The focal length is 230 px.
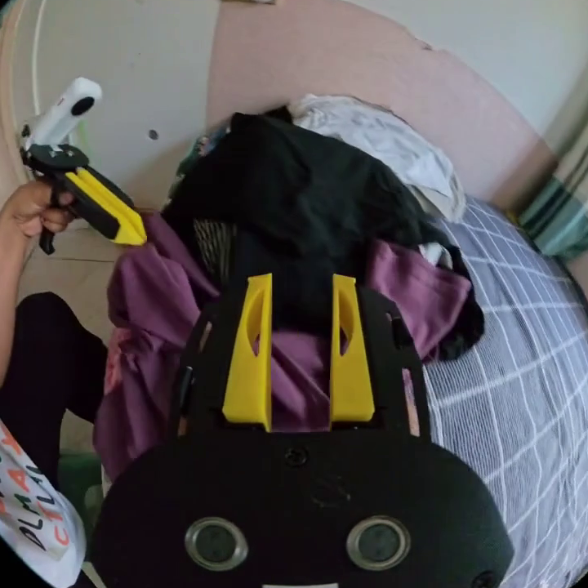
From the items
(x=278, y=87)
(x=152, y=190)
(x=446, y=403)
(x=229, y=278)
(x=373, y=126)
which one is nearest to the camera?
(x=229, y=278)

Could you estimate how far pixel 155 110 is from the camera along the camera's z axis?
0.661 m

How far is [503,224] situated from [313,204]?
1.381 meters

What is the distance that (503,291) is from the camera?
1.891 ft

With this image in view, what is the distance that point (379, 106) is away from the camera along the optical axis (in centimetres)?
68.4

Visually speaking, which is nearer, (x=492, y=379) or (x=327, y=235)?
(x=327, y=235)

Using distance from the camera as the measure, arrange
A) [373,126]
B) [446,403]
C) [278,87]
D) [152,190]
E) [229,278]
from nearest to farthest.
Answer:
[229,278] → [446,403] → [373,126] → [278,87] → [152,190]

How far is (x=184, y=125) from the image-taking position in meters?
0.742

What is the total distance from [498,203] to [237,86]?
1699 mm

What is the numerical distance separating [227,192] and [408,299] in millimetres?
313

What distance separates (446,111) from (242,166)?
1046 millimetres

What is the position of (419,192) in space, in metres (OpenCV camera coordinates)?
(0.372, -0.301, 0.577)

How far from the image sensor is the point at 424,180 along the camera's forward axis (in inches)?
22.21

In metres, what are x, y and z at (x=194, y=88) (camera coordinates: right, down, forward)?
(-0.403, -0.775, 0.616)

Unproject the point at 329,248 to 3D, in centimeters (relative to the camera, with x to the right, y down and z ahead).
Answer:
(4.9, -6.2, 31.0)

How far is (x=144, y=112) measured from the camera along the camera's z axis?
0.656m

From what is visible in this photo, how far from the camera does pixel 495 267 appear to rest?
64.7 cm

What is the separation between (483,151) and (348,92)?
0.821 m

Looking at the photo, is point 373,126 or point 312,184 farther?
point 373,126

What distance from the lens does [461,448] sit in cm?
29.9

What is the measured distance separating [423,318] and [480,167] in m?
1.248

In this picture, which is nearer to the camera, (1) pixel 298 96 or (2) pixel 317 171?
(2) pixel 317 171

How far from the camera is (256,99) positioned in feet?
2.236
